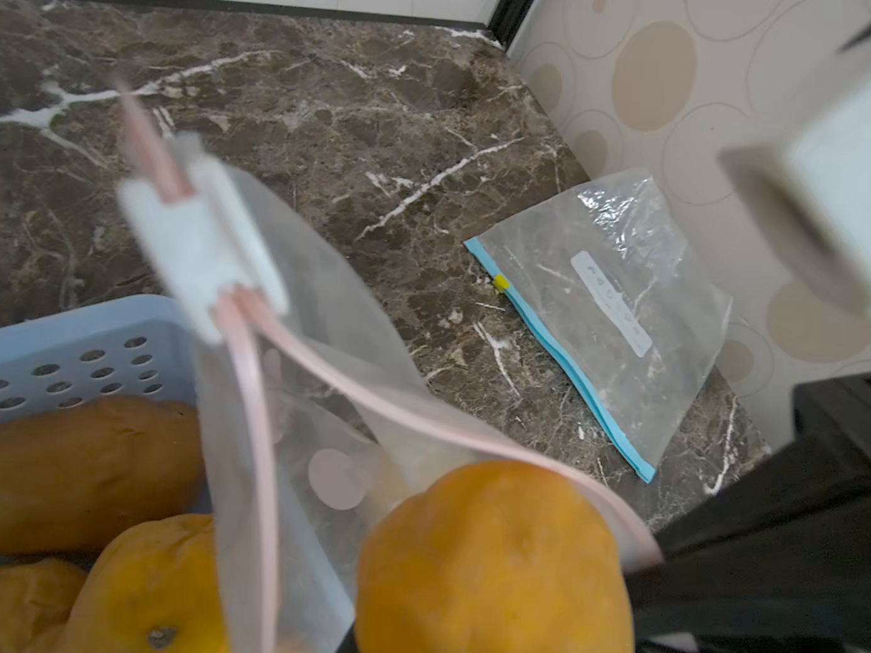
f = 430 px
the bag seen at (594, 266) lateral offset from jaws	135 millimeters to the right
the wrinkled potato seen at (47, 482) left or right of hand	Left
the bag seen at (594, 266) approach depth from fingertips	413 millimeters
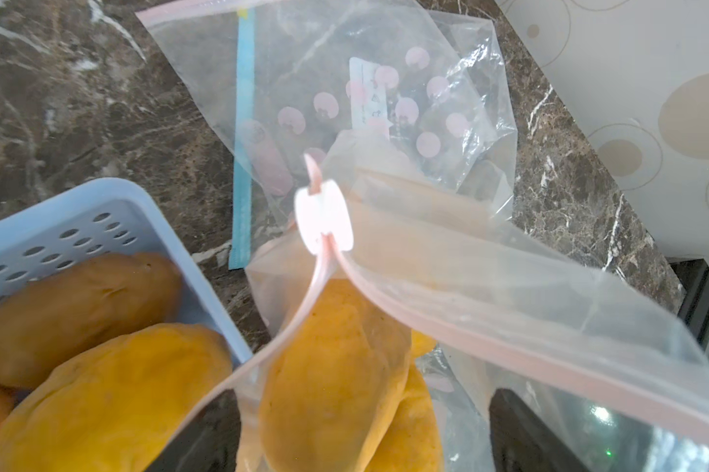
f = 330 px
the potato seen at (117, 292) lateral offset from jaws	128 millimeters to the left
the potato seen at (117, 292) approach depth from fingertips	74 millimeters
